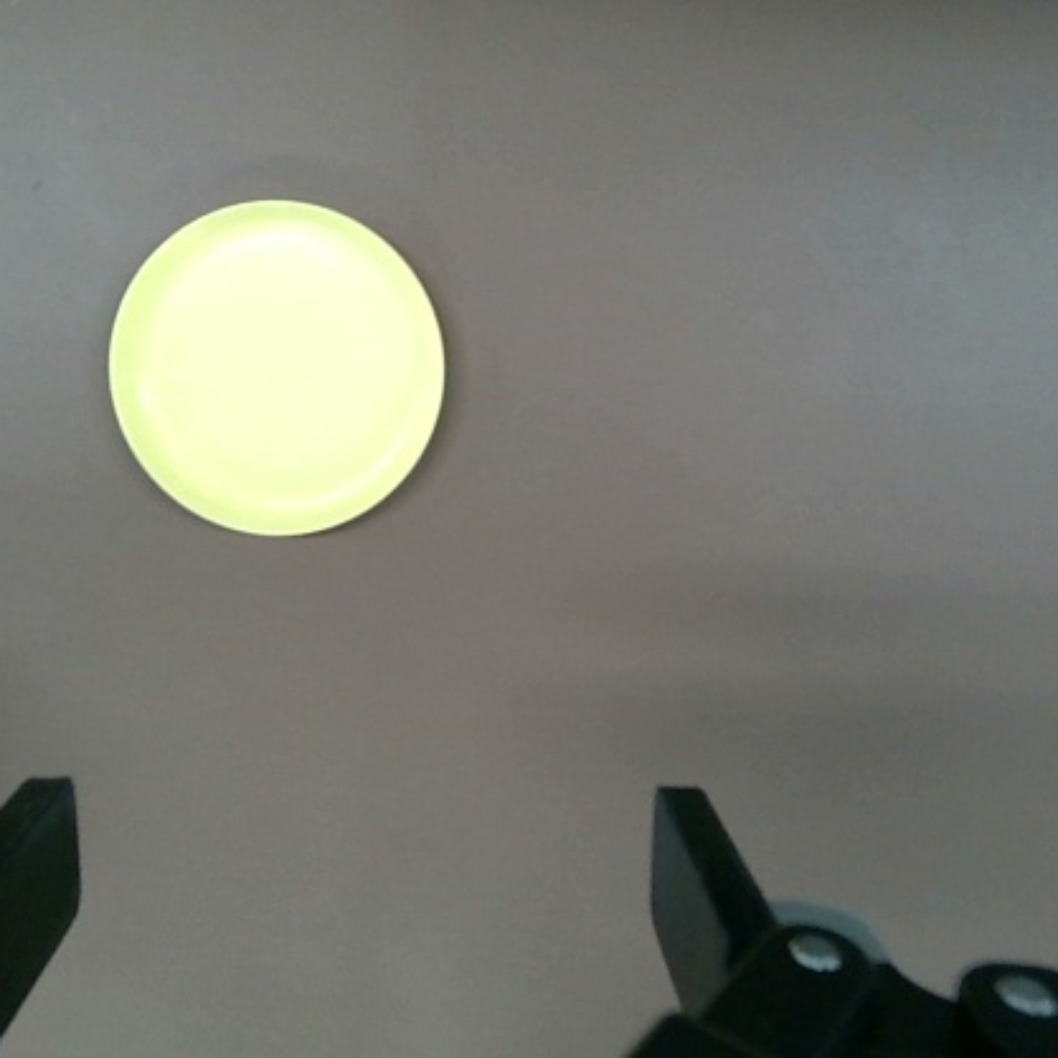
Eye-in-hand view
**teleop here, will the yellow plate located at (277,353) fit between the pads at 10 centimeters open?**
No.

